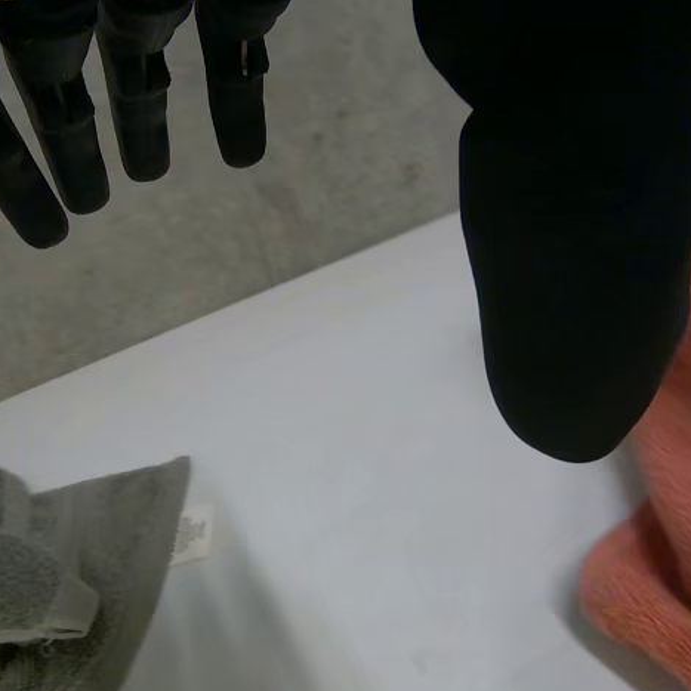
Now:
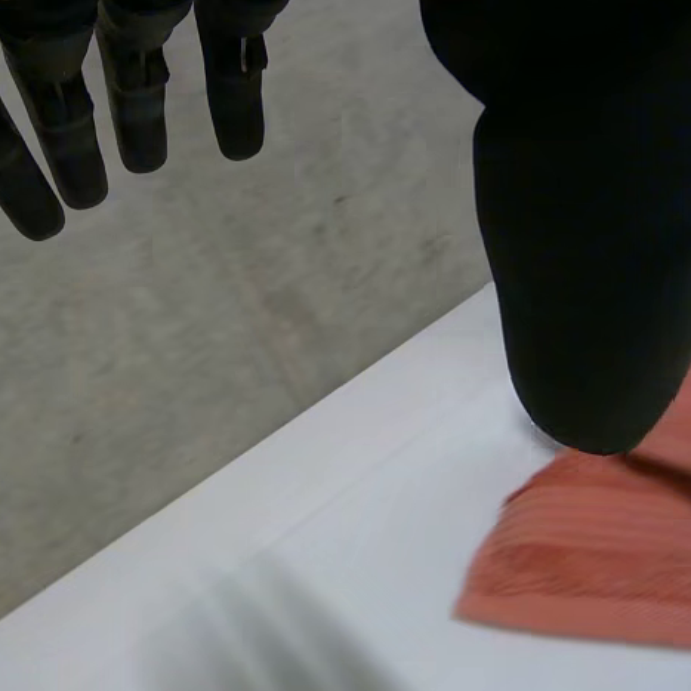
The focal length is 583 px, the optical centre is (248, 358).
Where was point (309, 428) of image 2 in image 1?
[273, 300]
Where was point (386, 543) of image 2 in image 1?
[298, 379]
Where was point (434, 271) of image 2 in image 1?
[408, 192]
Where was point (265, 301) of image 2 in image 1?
[259, 189]
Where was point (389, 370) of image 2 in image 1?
[348, 267]
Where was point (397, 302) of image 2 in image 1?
[370, 213]
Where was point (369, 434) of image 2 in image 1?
[314, 311]
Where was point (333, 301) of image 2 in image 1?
[316, 201]
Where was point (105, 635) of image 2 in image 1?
[92, 411]
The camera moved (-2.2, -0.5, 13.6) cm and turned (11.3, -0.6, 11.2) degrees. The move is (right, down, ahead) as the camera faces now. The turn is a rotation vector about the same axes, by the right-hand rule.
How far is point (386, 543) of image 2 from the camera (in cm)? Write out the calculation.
Same point in image 1: (298, 379)
Lens distortion: small
With the camera's turn undone = (298, 379) rotated by (-11.3, 0.6, -11.2) degrees = (320, 485)
Disparity in x = 320 - 386 = -66 px
Pixels from centre = 320 - 248 = 72 px
Depth = (focal length * move right - pixels from centre * move ahead) / disparity = (583 * (-2.2) - 72 * 13.6) / (-66) = (-1282.6 - 979.2) / (-66) = -2261.8 / (-66) = 34.3 cm
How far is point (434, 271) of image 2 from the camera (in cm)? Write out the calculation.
Same point in image 1: (408, 192)
Lens distortion: small
With the camera's turn undone = (408, 192) rotated by (-11.3, 0.6, -11.2) degrees = (385, 283)
Disparity in x = 385 - 434 = -49 px
Pixels from centre = 385 - 248 = 137 px
Depth = (focal length * move right - pixels from centre * move ahead) / disparity = (583 * (-2.2) - 137 * 13.6) / (-49) = (-1282.6 - 1863.2) / (-49) = -3145.8 / (-49) = 64.2 cm
